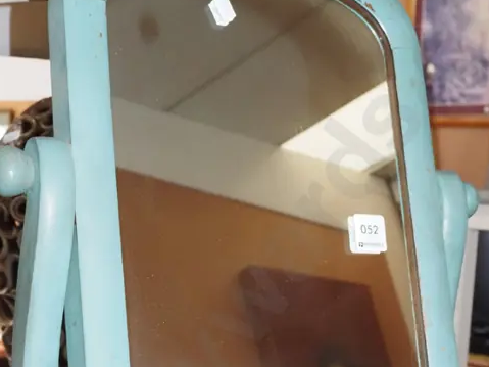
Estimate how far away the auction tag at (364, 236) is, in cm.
87.0
